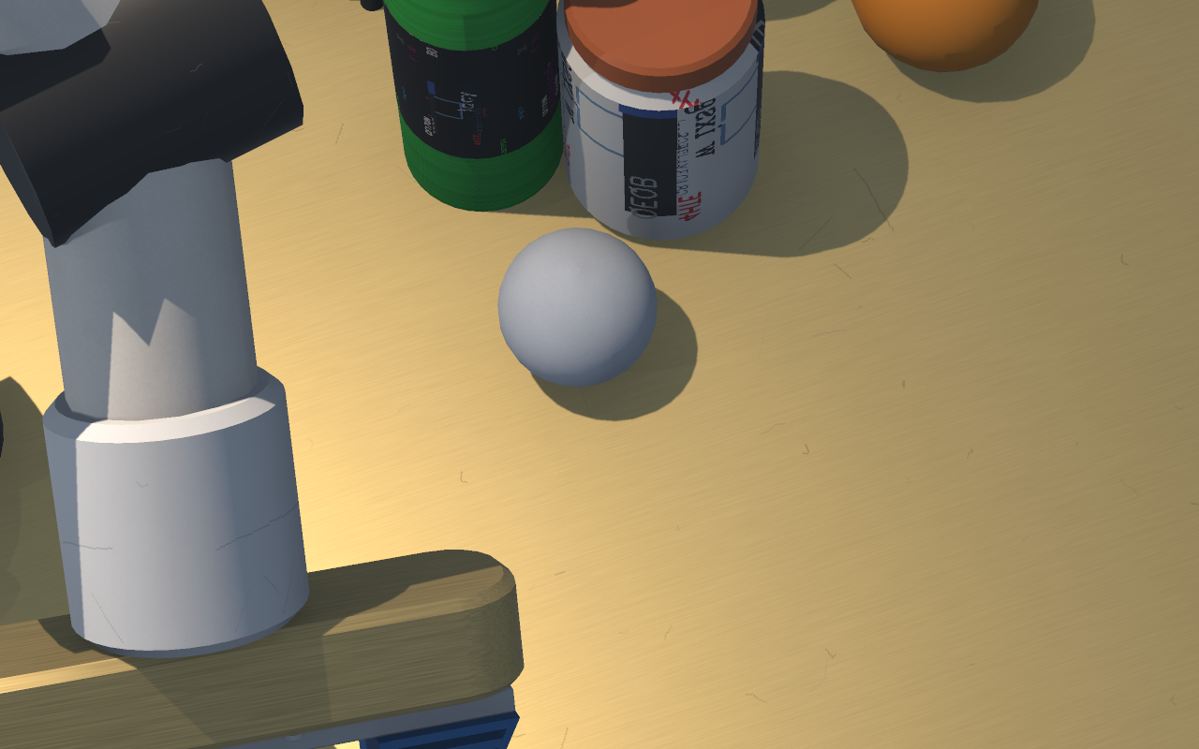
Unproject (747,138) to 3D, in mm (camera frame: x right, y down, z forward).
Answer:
(53, -84, 1237)

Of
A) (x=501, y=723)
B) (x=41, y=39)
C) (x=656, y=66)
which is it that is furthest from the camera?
(x=656, y=66)

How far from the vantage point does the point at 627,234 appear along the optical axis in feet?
4.171

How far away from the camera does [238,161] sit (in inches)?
50.98

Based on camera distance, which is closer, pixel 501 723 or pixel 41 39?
pixel 41 39

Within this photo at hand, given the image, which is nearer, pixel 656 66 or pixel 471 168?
pixel 656 66

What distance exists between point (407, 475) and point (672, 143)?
0.500 feet

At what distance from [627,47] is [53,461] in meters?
0.474

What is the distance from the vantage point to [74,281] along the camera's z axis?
0.719 metres

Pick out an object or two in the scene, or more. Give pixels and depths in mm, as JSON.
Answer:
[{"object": "ball", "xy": [577, 307], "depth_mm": 1205}]

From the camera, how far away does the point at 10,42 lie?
2.270 ft

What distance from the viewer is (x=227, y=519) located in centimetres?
72.8

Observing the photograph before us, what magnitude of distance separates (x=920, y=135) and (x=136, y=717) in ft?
2.023

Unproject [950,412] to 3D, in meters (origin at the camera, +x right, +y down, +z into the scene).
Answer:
(0.126, 0.014, 1.245)

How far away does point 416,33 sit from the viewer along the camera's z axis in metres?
1.180

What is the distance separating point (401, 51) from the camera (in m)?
1.203

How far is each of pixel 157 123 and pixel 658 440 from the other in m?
0.557

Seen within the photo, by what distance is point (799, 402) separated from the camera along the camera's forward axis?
1248mm
